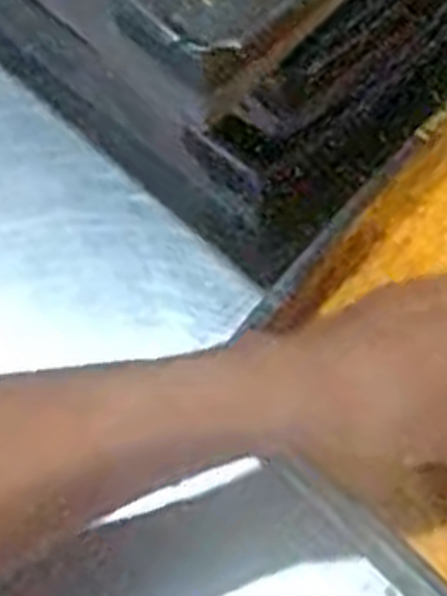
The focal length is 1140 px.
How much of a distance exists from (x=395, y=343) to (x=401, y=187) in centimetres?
15.7

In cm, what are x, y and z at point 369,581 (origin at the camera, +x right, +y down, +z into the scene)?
(6.6, 12.5, 52.8)

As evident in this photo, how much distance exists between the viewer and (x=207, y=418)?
40.4 cm

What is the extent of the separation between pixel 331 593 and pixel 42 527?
0.189m

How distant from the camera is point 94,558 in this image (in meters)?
0.551

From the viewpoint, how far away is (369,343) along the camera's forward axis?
1.409ft

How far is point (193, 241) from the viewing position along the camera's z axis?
613mm

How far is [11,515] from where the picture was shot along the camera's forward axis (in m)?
0.374

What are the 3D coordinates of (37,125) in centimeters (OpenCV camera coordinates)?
(-10.4, -9.6, 63.4)

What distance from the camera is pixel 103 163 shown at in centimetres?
62.1

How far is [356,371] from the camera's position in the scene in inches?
16.68

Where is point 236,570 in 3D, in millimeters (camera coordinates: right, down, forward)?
(7, 123, 540)

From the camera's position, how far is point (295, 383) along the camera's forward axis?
0.418m

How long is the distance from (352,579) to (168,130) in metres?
0.241

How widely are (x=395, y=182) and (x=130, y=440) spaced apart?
0.225m

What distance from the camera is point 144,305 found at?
23.84 inches
